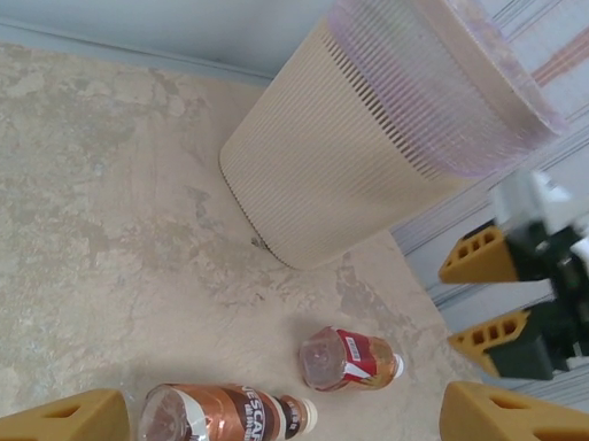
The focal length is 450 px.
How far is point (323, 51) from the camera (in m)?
0.438
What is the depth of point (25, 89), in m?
0.424
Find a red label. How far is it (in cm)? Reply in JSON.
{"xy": [350, 358], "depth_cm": 43.3}
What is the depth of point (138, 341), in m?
0.366
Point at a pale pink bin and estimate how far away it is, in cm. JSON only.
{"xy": [373, 163], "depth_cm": 42.1}
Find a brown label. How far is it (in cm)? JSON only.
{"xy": [218, 425], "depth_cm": 30.3}
